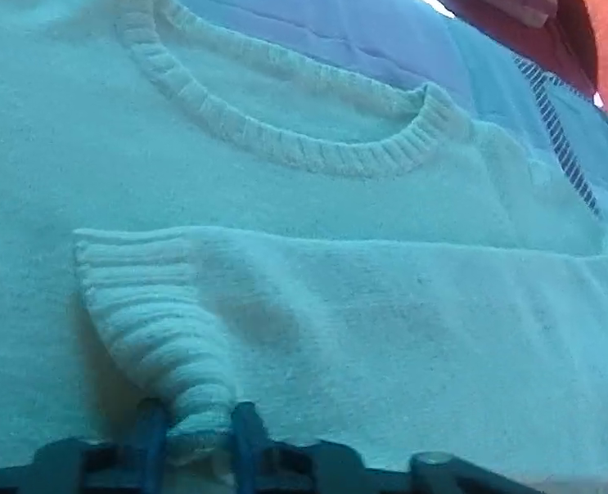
The distance between the lens and the spot at pixel (297, 17) is 31 centimetres.
The distance between the lens and the spot at pixel (207, 150) is 22 centimetres.
The distance between the lens and the spot at pixel (447, 470) is 10 centimetres.
